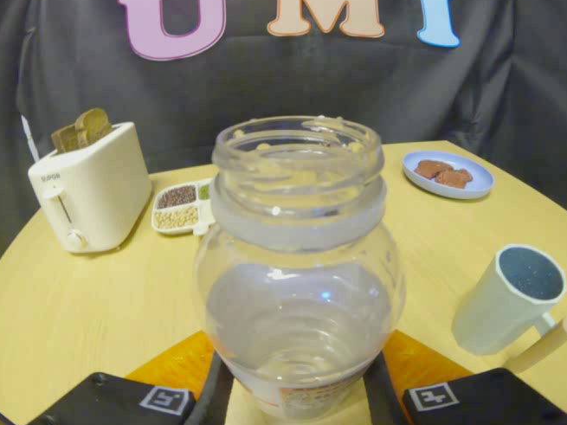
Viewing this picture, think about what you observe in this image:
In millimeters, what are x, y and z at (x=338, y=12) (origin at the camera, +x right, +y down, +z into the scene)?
(132, -604, 554)

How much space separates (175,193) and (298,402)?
447 mm

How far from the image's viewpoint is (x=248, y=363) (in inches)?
3.05

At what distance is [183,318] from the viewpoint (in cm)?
26.0

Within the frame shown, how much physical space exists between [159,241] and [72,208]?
0.467 feet

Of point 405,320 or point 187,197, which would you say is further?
point 187,197

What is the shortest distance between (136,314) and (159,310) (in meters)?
0.030

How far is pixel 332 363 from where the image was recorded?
74 mm

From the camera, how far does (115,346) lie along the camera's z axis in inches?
8.67

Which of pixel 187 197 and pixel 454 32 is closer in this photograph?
pixel 187 197

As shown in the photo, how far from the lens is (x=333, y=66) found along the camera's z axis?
2.129ft

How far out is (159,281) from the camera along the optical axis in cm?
31.1

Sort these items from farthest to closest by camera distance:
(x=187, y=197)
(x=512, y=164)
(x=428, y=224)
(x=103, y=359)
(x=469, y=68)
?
(x=512, y=164), (x=469, y=68), (x=187, y=197), (x=428, y=224), (x=103, y=359)

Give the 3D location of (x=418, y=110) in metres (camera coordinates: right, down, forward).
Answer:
(0.413, -0.367, 0.756)

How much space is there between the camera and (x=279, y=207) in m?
0.063

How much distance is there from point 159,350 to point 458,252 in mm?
379

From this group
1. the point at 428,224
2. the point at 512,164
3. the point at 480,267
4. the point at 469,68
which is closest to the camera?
the point at 480,267

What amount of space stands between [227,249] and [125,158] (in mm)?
398

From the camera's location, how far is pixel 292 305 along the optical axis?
7.2 cm

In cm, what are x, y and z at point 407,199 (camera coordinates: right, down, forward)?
(21.5, -2.6, 46.2)

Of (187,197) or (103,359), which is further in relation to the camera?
(187,197)

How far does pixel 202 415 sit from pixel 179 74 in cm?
74.3

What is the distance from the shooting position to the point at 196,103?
25.60 inches
